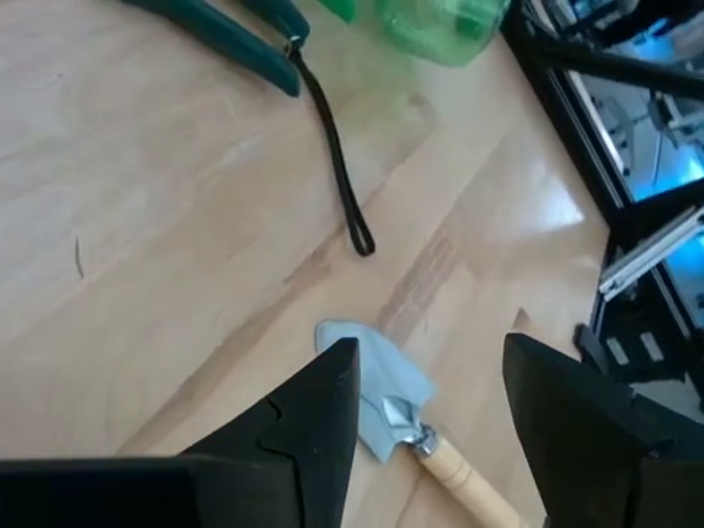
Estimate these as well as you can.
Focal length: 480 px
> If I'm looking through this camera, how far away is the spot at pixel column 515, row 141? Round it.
42cm
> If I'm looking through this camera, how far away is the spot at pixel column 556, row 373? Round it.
8cm
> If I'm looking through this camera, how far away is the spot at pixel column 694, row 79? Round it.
43cm
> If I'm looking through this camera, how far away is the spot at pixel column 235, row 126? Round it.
22cm
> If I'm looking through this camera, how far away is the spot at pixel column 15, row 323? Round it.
15cm
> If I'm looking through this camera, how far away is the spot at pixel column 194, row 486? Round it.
4cm
